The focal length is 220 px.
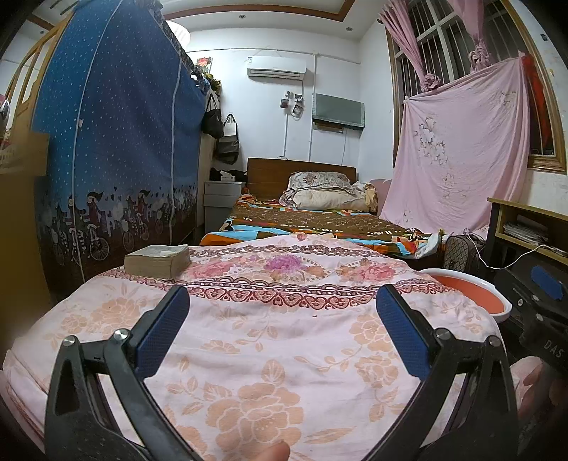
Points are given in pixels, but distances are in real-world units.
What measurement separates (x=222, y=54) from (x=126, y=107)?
2581mm

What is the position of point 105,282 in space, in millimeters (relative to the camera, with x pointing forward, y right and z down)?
(234, -252, 82)

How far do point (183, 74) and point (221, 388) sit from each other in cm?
167.6

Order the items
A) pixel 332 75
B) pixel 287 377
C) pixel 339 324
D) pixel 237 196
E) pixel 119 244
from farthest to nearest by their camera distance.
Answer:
1. pixel 332 75
2. pixel 237 196
3. pixel 119 244
4. pixel 339 324
5. pixel 287 377

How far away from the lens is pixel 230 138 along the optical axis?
8.321ft

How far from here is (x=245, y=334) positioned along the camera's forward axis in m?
0.197

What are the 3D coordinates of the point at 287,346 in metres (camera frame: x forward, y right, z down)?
(0.180, 0.006, 0.111)

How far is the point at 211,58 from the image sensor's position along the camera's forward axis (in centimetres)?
232.8

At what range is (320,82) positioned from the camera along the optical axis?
2519mm

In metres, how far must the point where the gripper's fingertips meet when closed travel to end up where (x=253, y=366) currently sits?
0.083

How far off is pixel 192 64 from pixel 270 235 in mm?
1525

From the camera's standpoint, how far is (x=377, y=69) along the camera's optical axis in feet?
6.578

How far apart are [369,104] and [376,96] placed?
21.9 cm

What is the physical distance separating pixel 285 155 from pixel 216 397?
109.83 inches

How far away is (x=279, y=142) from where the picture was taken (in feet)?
8.741

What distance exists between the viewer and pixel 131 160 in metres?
0.779

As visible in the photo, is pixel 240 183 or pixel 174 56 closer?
pixel 174 56

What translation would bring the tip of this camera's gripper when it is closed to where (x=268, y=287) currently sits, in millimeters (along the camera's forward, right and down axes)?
(153, -15, 47)

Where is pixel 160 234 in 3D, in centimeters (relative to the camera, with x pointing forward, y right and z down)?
(114.2, -69.6, 4.9)

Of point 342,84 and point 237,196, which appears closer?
point 237,196

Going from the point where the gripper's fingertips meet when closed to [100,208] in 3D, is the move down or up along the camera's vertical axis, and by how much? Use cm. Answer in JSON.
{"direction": "up", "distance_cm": 10.0}

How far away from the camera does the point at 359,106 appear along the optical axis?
2530 millimetres

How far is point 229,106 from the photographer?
2515mm

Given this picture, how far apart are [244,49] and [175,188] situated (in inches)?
98.01

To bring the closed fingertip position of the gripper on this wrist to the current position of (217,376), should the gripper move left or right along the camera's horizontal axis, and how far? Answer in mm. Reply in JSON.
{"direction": "left", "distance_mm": 47}

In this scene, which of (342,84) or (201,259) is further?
(342,84)

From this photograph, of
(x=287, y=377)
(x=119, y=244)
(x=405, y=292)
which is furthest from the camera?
(x=119, y=244)
